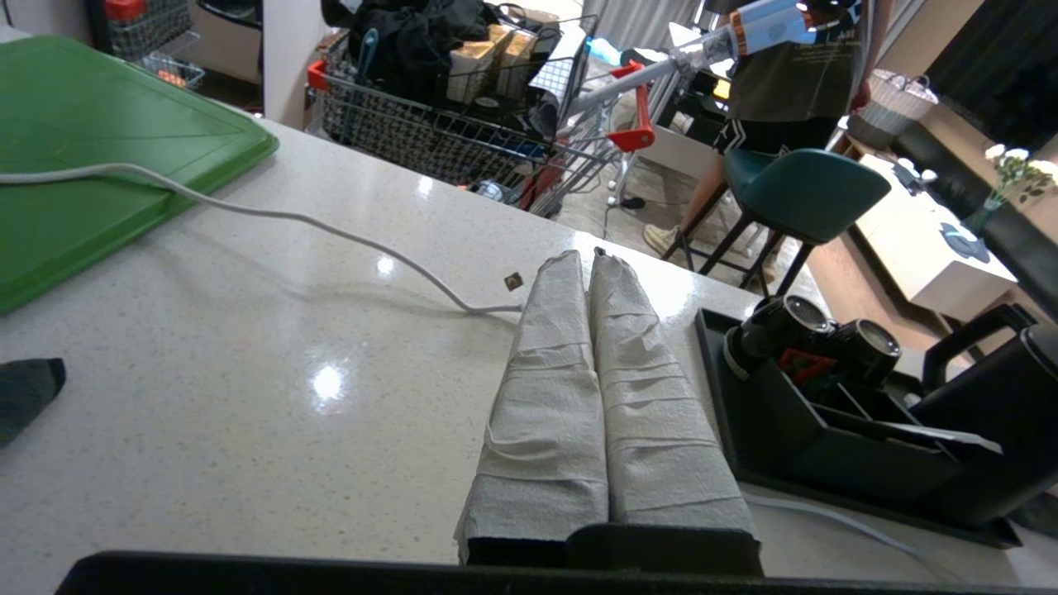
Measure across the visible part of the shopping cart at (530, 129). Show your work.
True size ≈ 72.0 cm
Edge pixels: (315, 117), (652, 137)
Apparent size = sqrt((652 - 315)^2 + (137 - 117)^2) = 338 px
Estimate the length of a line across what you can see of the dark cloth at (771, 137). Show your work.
True size ≈ 39.6 cm
Edge pixels: (716, 138), (830, 136)
Apparent size = sqrt((830 - 716)^2 + (138 - 136)^2) = 114 px
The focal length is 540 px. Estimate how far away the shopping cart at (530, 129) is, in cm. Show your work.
Distance from the camera = focal length * true size / apparent size = 540 * 72.0 / 338 = 115.0 cm
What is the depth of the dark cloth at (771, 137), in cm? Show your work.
Distance from the camera = focal length * true size / apparent size = 540 * 39.6 / 114 = 187.6 cm
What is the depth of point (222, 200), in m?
0.542
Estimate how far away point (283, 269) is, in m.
0.513
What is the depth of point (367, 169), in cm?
67.4
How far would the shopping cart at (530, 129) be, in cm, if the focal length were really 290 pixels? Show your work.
Distance from the camera = focal length * true size / apparent size = 290 * 72.0 / 338 = 61.8 cm
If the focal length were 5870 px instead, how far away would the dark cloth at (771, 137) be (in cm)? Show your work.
Distance from the camera = focal length * true size / apparent size = 5870 * 39.6 / 114 = 2039.1 cm
